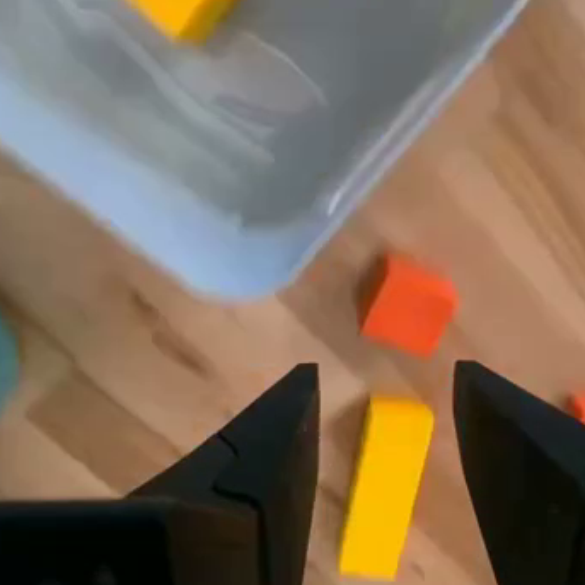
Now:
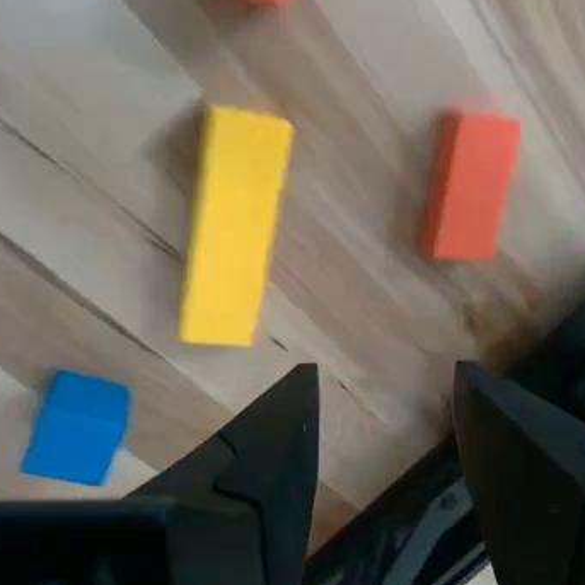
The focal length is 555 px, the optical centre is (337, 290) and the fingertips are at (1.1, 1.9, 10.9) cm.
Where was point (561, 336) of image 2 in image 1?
out of view
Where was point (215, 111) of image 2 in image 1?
[375, 398]
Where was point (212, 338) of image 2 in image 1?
[364, 569]
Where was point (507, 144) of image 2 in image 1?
out of view
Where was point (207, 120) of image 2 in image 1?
[370, 404]
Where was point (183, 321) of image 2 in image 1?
[342, 553]
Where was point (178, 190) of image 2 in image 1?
[344, 454]
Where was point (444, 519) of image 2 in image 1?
out of view
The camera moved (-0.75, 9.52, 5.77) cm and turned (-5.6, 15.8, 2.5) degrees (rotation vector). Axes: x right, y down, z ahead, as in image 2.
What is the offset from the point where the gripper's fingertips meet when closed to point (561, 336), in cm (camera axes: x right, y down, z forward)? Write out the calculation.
Same point in image 1: out of view, so can't triangulate
Estimated depth ≈ 26.4 cm
Right of the camera = (x − centre x) × depth / focal length = (561 − 337) × 26.4 / 555 = 10.7 cm
Down from the camera = (y − centre y) × depth / focal length = (336 − 290) × 26.4 / 555 = 2.2 cm
From the fingertips = (right, down, depth) − fingertips = (10.7, 2.2, 26.4) − (1.1, 1.9, 10.9) = (9.6, 0.3, 15.5) cm
Between the fingers? no
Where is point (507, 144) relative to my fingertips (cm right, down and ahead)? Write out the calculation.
Same point in image 1: out of view, so can't triangulate
Estimated depth ≈ 22.7 cm
Right of the camera = (x − centre x) × depth / focal length = (507 − 337) × 22.7 / 555 = 7.0 cm
Down from the camera = (y − centre y) × depth / focal length = (144 − 290) × 22.7 / 555 = -6.0 cm
From the fingertips = (right, down, depth) − fingertips = (7.0, -6.0, 22.7) − (1.1, 1.9, 10.9) = (5.9, -7.9, 11.8) cm
Between the fingers? no
